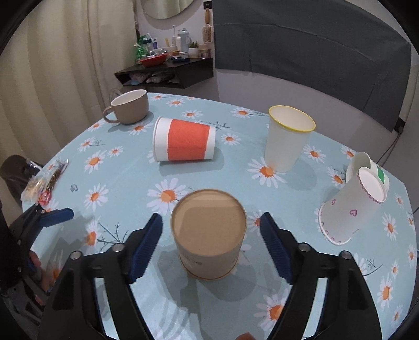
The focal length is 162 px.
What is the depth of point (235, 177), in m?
0.242
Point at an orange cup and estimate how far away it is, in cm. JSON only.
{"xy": [183, 140], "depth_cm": 22.7}
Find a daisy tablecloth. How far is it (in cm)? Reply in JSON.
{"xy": [236, 147], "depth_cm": 29.1}
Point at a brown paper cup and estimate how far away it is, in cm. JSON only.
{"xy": [210, 232], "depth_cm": 9.7}
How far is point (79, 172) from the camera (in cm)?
25.7
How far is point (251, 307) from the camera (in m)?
0.121
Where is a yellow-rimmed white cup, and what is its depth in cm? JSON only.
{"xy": [287, 137], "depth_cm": 19.3}
